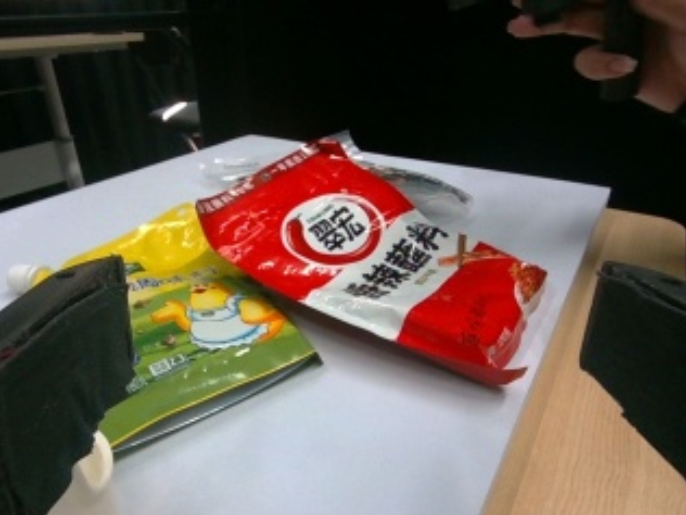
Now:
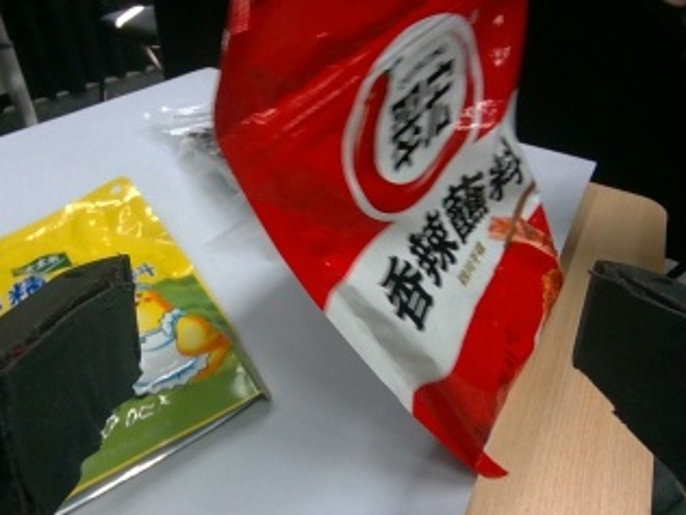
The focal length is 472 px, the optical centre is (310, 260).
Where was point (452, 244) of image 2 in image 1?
moved
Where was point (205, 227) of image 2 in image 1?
hidden
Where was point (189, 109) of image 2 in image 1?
[238, 161]
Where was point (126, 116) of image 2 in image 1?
[182, 170]
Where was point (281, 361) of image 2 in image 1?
[330, 337]
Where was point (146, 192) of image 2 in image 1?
hidden
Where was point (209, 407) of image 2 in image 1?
[271, 361]
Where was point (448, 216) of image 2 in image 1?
moved
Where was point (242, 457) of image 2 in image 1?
[300, 404]
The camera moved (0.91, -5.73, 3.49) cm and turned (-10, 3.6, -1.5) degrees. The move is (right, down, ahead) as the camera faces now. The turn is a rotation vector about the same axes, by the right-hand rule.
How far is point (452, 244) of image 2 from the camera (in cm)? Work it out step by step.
Match in image 1: it moved, so can't triangulate
Estimated depth ~ 19.9 cm
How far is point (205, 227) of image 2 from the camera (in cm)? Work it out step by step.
Match in image 1: hidden, so can't triangulate
Estimated depth ~ 34.7 cm
